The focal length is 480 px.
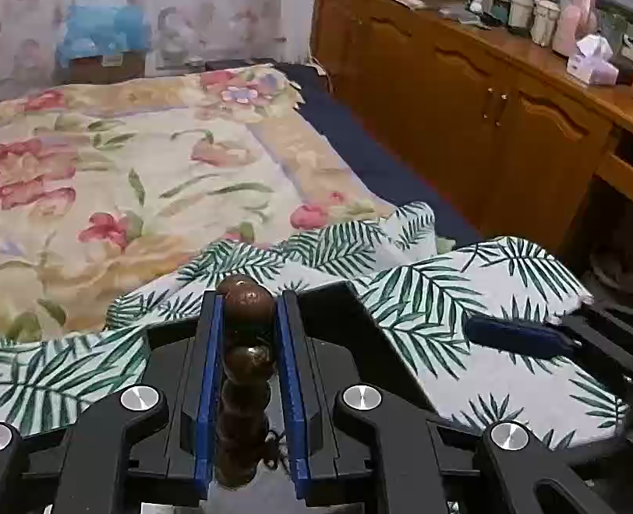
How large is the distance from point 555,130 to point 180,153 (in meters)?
1.002

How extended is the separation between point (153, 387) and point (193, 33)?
6.781ft

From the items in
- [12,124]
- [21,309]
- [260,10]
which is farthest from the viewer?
[260,10]

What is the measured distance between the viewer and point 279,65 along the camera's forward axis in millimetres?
1442

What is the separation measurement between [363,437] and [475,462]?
0.020 meters

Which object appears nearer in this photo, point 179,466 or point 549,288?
point 179,466

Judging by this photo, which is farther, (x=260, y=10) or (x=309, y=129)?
(x=260, y=10)

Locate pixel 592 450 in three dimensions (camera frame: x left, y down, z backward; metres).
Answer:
(-0.109, 0.078, -0.154)

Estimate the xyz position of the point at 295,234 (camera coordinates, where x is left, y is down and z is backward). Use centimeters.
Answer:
(3.8, -4.1, -85.6)

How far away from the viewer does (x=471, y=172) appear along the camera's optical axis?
5.033 feet

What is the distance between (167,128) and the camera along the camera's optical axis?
108.8 cm

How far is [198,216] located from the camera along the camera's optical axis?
2.810 ft

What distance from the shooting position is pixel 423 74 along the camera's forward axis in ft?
5.226

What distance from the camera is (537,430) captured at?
29.7cm

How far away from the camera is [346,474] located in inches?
2.70

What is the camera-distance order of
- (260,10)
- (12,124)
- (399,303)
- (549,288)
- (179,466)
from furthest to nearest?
(260,10)
(12,124)
(549,288)
(399,303)
(179,466)

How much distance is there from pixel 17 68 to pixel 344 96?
143.8 centimetres

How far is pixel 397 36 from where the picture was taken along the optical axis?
164.4cm

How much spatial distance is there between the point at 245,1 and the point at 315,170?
1.238m

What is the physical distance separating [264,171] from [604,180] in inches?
36.79

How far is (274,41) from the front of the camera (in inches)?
79.68

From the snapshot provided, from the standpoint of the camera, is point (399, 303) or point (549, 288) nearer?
point (399, 303)

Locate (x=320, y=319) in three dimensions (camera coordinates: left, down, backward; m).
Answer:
(-0.003, 0.040, -0.301)
